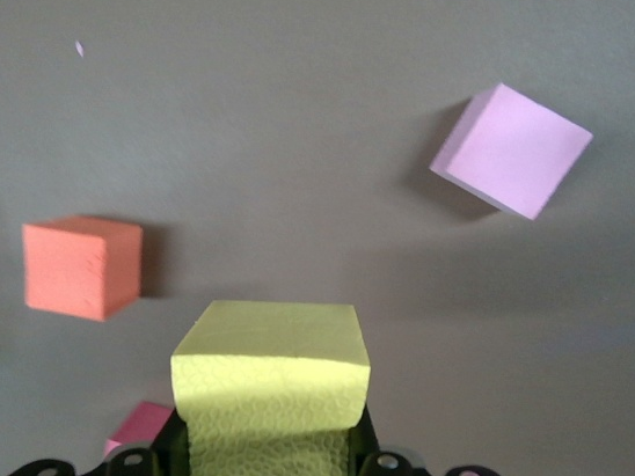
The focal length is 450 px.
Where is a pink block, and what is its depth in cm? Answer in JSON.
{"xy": [511, 152], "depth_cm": 26.8}
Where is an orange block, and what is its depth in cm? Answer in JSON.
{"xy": [81, 268], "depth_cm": 31.4}
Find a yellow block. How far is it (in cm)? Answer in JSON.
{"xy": [271, 364], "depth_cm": 12.6}
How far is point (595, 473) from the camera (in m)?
0.374
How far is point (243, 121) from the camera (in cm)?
33.6
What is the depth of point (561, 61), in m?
0.306
